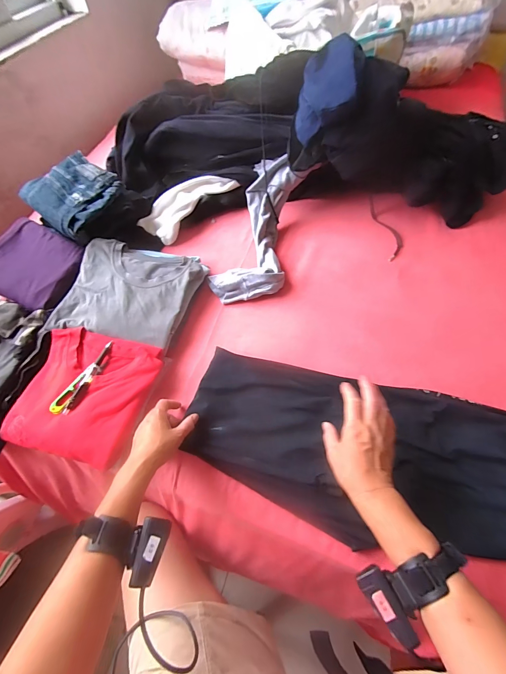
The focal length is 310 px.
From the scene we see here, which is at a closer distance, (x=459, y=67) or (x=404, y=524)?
(x=404, y=524)

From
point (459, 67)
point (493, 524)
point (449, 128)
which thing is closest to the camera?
point (493, 524)

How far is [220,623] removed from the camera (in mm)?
482

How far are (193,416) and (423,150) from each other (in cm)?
76.7

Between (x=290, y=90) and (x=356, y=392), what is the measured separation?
69.1 centimetres

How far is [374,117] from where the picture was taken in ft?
2.116

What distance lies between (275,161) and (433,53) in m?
0.903

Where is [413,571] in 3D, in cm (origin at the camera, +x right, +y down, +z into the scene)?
(16.3, 23.9, 31.7)

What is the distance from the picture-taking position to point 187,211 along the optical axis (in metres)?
0.805

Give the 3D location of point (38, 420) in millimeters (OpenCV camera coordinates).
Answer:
(-361, 142, 524)

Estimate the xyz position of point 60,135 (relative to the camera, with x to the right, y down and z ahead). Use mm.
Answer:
(-668, -698, 1080)

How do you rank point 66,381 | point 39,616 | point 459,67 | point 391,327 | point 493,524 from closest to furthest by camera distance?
point 39,616 < point 493,524 < point 66,381 < point 391,327 < point 459,67

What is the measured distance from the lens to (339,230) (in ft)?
2.573

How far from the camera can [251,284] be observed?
0.670m

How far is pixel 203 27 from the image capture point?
1.126 meters

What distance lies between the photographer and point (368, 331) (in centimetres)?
62.2

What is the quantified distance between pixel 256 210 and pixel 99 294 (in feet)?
1.357

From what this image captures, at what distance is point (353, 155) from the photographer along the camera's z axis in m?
0.686

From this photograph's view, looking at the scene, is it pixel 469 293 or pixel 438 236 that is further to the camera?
pixel 438 236

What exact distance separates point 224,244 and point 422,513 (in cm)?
68.6

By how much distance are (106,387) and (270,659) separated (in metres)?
0.492

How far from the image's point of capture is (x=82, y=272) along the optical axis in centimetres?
69.3

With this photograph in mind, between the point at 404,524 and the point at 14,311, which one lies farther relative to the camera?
the point at 14,311
